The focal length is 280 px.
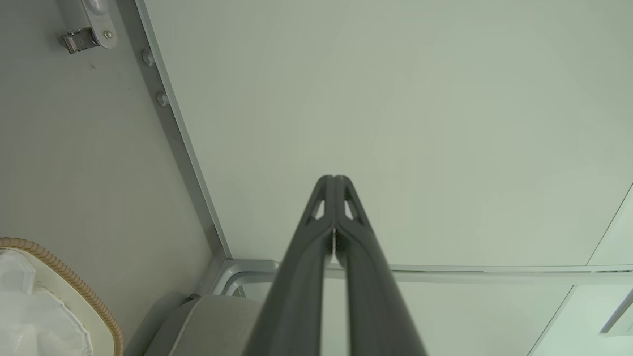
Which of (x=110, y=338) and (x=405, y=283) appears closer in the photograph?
(x=110, y=338)

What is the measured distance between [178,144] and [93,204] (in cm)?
28.9

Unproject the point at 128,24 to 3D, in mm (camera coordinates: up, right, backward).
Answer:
(338, -414, -594)

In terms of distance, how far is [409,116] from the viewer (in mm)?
597

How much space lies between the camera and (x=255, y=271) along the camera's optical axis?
0.942 m

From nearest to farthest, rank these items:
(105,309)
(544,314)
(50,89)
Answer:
(105,309), (50,89), (544,314)

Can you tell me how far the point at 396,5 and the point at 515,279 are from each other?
82.4 centimetres

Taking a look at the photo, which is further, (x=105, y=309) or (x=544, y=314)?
(x=544, y=314)

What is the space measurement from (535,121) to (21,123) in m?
0.922

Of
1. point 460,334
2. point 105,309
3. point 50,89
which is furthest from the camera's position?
point 460,334

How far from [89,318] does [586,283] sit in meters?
1.167

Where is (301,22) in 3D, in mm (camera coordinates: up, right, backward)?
(302, -29, -527)

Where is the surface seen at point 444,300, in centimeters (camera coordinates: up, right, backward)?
(-39.9, 41.7, -88.7)

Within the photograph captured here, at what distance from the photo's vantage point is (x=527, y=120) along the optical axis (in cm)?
56.0

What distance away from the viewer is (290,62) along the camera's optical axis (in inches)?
22.42

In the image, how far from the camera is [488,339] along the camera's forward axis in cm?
97.5

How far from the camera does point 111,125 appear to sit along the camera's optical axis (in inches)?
22.15

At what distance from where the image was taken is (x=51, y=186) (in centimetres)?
44.9

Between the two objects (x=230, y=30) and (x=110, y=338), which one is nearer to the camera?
(x=110, y=338)

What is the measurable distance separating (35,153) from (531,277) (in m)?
1.178

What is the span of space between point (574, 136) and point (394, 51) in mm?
439

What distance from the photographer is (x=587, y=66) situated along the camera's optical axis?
488mm

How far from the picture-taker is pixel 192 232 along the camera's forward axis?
83.9cm
